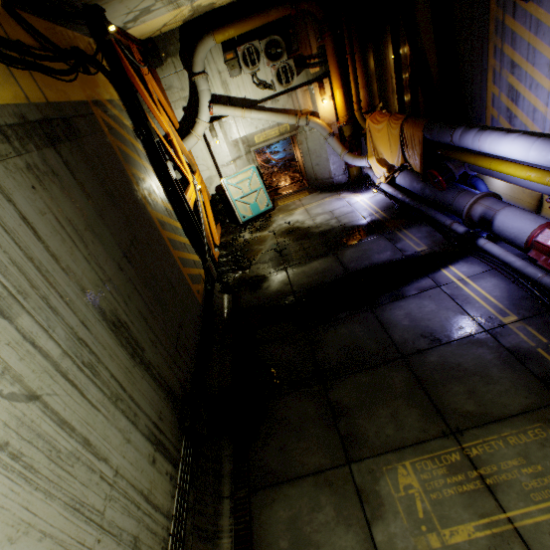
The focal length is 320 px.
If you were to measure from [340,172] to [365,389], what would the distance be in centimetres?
1088

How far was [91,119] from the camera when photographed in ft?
17.0

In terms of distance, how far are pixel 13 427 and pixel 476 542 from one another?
15.1 ft

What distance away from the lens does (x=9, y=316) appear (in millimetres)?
2512

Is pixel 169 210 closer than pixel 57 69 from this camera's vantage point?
No

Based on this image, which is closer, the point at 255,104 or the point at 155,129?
the point at 155,129

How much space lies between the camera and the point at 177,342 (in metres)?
5.47

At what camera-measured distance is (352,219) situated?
1098 cm

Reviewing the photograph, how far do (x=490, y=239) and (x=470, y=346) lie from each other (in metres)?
3.57

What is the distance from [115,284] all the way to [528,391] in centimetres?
595

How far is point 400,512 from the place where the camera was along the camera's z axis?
3816 mm

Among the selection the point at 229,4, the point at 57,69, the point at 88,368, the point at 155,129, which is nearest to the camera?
the point at 88,368

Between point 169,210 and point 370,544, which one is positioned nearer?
point 370,544

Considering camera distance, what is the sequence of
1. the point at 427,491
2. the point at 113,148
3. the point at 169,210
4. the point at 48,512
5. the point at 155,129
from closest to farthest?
the point at 48,512, the point at 427,491, the point at 113,148, the point at 169,210, the point at 155,129

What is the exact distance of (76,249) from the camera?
364 centimetres

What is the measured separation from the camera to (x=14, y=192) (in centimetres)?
303

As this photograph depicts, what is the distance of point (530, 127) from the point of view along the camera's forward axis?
7112 mm

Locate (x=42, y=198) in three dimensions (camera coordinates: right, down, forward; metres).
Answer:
(-2.50, -0.82, 3.39)

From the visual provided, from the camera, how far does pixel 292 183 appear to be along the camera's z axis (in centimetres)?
1628

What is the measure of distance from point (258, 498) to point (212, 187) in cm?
1225

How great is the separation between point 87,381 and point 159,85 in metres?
12.2

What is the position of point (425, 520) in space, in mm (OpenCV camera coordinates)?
(1762, 2893, 3684)

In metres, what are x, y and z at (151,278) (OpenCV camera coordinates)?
(-2.09, 0.07, 5.34)
